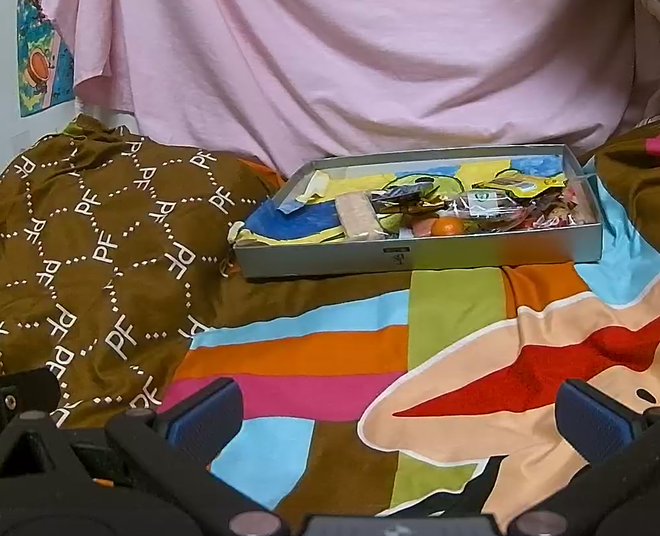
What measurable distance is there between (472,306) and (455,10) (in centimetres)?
44.3

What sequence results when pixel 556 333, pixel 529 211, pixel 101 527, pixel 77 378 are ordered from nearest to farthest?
pixel 101 527 < pixel 556 333 < pixel 77 378 < pixel 529 211

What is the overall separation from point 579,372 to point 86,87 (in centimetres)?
80.4

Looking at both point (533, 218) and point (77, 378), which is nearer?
point (77, 378)

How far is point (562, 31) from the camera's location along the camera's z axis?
1.820 feet

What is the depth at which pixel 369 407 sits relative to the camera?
33.6 cm

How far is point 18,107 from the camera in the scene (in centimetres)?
84.2

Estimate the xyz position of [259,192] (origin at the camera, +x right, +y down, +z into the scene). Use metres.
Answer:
(-0.086, -0.090, 0.581)

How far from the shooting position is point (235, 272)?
20.30 inches

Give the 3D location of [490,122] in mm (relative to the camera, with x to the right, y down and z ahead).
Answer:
(203, -188, 585)

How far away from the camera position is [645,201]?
37.9 centimetres

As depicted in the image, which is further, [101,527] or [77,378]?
[77,378]

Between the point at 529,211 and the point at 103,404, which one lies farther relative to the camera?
the point at 529,211

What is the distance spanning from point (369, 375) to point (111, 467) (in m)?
0.288

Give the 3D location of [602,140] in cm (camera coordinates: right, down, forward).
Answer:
(34.8, -16.8, 54.7)

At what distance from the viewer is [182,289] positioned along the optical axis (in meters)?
0.450

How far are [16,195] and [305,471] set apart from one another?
482 millimetres

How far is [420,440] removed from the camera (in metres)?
0.296

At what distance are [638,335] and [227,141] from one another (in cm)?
57.5

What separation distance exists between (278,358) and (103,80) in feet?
2.062

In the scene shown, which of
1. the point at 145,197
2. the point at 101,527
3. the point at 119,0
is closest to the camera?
the point at 101,527

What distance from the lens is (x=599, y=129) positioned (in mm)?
544

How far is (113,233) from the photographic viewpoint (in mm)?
488
